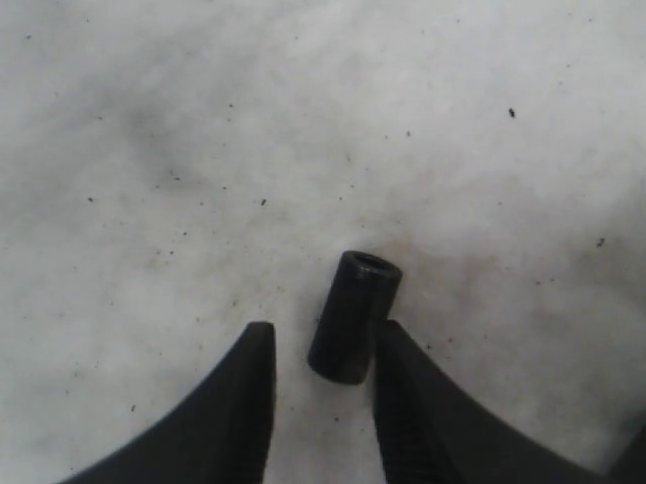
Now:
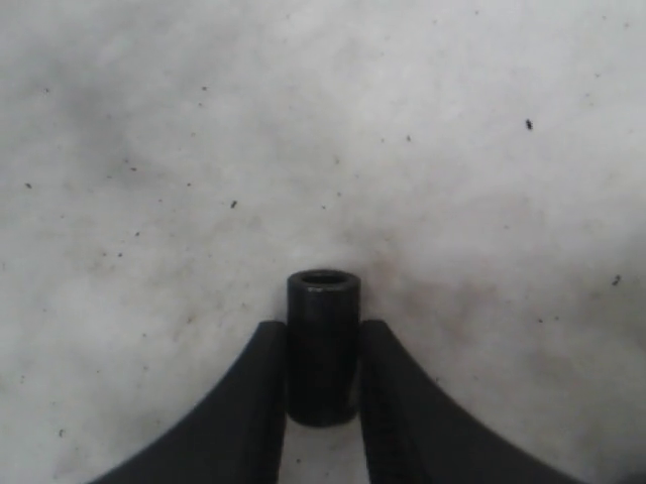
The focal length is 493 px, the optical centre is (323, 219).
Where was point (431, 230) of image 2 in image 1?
[435, 211]
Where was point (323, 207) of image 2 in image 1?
[340, 198]
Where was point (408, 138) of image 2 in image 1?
[408, 133]
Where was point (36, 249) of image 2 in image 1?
[101, 253]
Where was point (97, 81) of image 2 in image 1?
[141, 107]
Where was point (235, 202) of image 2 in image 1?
[264, 200]
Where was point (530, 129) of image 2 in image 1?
[513, 117]
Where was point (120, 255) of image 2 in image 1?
[172, 252]
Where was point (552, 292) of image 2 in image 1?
[546, 257]
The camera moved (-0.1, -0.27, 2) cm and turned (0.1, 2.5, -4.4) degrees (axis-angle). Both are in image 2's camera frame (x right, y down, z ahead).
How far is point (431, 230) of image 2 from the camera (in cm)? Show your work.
Same point in image 1: (435, 211)
Lens distortion: small
Corrected for the turn = (435, 211) rotated by (-0.1, -2.5, 4.4) degrees = (413, 220)
Shift in x = 413 - 431 = -18 px
Pixels from centre = 413 - 323 = 90 px
Depth = (focal length * move right - pixels from centre * move ahead) / shift = (493 * (-0.1) - 90 * 2) / (-18) = (-49.3 - 180) / (-18) = -229.3 / (-18) = 12.7 cm
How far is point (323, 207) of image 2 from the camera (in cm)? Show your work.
Same point in image 1: (340, 198)
Lens distortion: small
Corrected for the turn = (340, 198) rotated by (-0.1, -2.5, 4.4) degrees = (320, 199)
Shift in y = 199 - 207 = -8 px, too small to triangulate
Depth by eye ≈ 12.5 cm
